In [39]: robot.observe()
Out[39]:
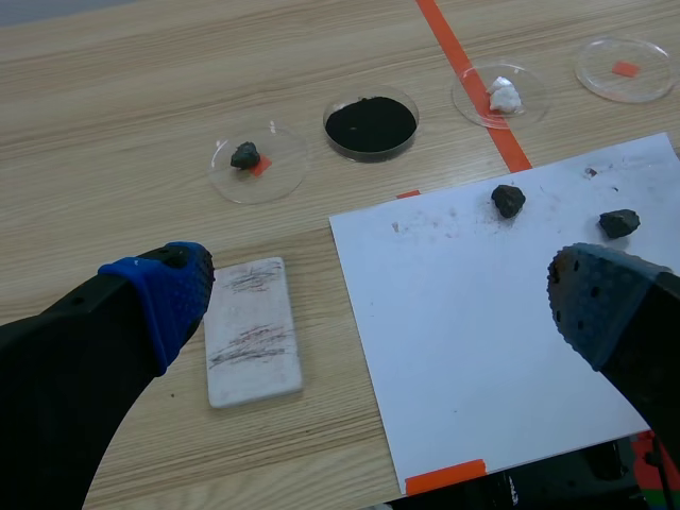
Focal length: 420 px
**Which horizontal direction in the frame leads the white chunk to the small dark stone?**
Left.

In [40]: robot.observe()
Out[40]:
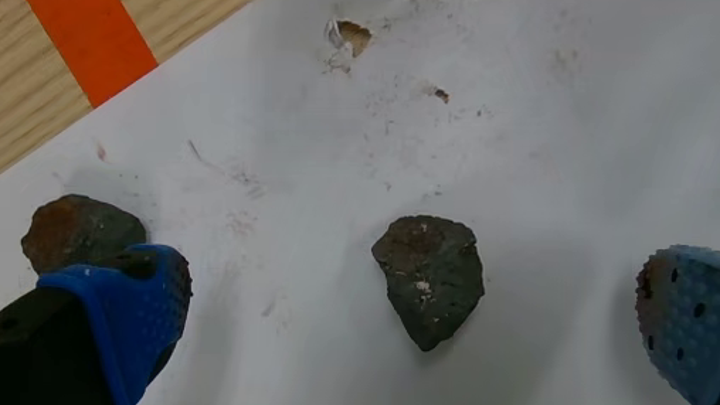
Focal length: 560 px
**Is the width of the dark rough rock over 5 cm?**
Nope.

